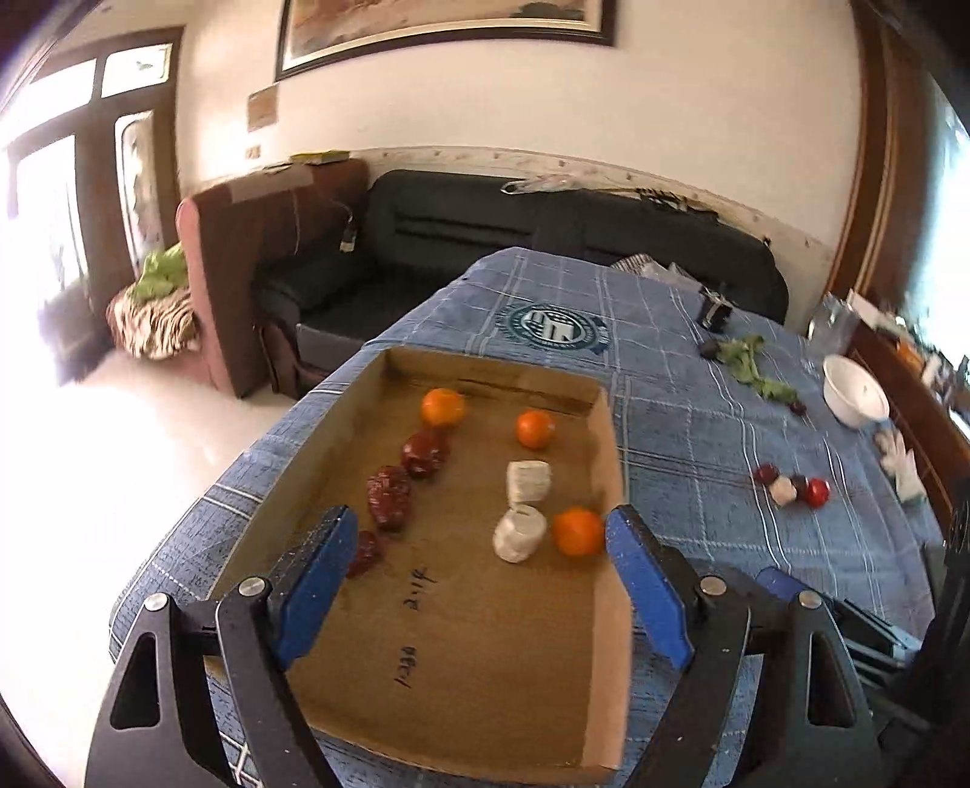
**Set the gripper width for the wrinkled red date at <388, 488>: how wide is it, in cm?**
3cm

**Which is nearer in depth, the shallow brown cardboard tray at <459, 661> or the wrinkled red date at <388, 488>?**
the shallow brown cardboard tray

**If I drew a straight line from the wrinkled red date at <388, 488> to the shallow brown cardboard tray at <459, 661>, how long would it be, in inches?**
4in

